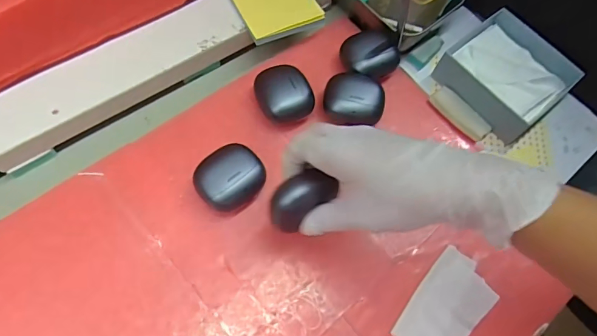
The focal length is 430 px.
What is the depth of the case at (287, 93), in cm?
41.4
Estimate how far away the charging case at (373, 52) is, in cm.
44.6
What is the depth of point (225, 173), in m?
0.361
